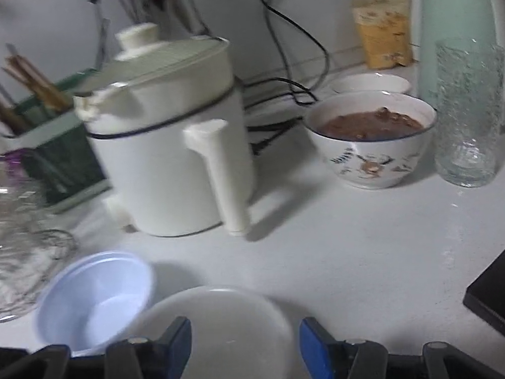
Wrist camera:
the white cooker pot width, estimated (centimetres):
15
